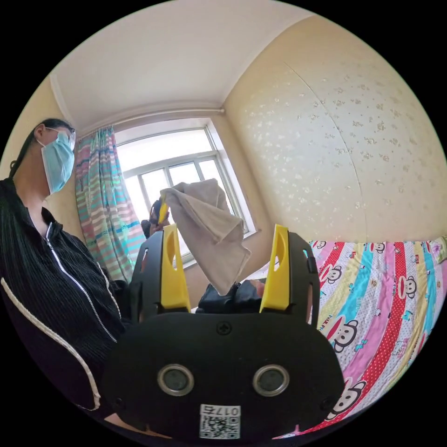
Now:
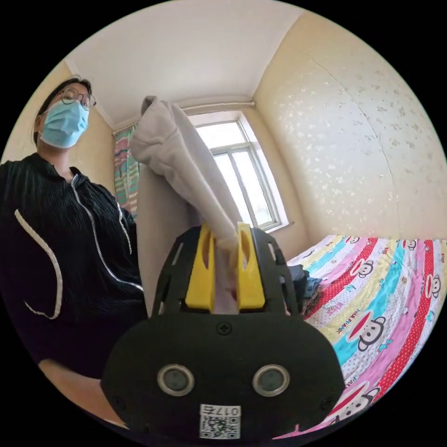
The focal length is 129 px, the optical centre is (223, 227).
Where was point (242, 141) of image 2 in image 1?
[209, 149]
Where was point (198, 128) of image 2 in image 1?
[164, 135]
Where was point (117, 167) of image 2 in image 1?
[78, 180]
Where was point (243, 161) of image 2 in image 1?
[210, 170]
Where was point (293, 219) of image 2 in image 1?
[260, 227]
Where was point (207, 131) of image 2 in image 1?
[174, 138]
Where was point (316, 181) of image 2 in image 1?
[283, 190]
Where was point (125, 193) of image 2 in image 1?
[87, 209]
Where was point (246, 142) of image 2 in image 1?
[213, 151]
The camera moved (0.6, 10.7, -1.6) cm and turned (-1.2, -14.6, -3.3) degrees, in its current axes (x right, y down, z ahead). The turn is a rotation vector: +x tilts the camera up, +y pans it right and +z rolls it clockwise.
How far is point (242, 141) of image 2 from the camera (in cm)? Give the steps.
Same point in image 1: (209, 149)
Lens distortion: too large to triangulate
Depth by eye ≈ 169.1 cm
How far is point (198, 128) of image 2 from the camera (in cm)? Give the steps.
Same point in image 1: (164, 135)
Lens distortion: too large to triangulate
Depth by eye ≈ 158.3 cm
